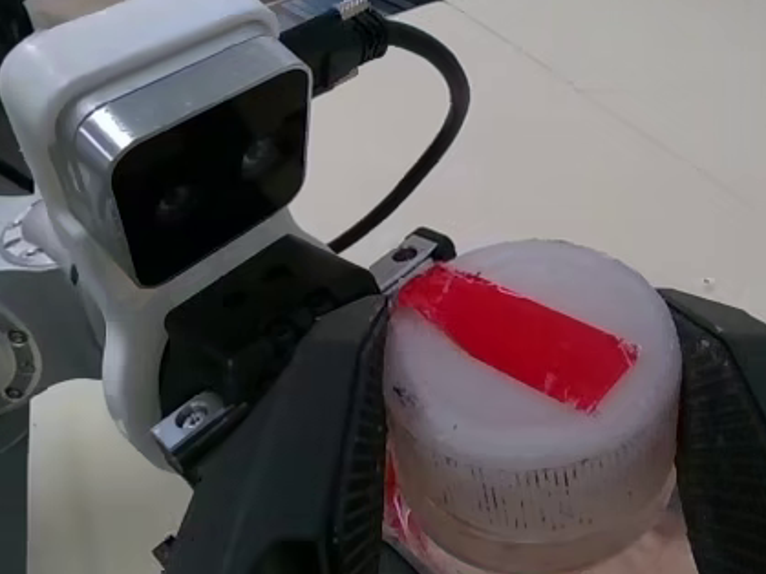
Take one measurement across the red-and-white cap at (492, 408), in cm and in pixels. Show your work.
True size ≈ 3.4 cm
Opposite edges: (390, 408), (675, 408)
Size in the image = 675 − 390 = 285 px
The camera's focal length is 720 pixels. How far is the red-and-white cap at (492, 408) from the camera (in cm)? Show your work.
Distance = focal length × true size / size in the image = 720 × 3.4 / 285 = 8.6 cm
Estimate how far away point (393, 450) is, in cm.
9.4
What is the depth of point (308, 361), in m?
0.081
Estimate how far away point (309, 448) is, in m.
0.065
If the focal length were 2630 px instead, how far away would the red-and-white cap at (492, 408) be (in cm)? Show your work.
Distance = focal length × true size / size in the image = 2630 × 3.4 / 285 = 31.4 cm
